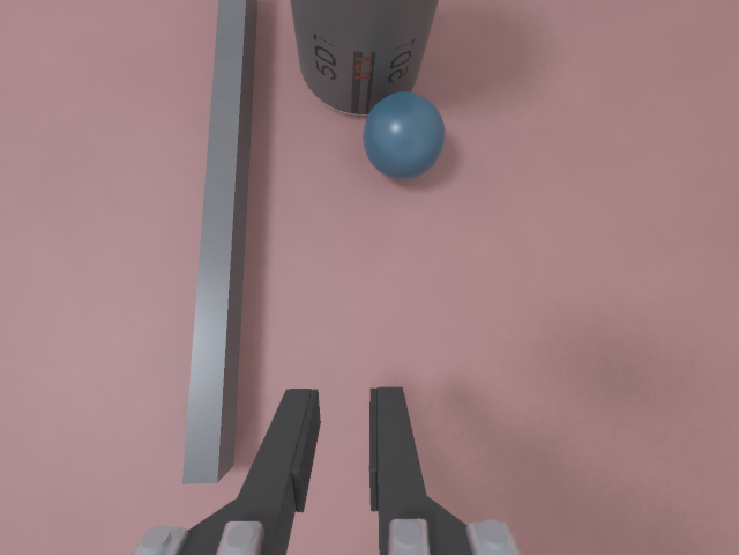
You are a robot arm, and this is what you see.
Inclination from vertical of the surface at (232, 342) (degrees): 0
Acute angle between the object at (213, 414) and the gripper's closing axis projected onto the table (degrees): 90
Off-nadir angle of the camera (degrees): 12
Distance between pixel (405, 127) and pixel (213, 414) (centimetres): 14.4
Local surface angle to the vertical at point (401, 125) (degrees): 69
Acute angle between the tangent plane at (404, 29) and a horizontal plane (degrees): 90
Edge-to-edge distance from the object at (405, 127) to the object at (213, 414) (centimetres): 5.8
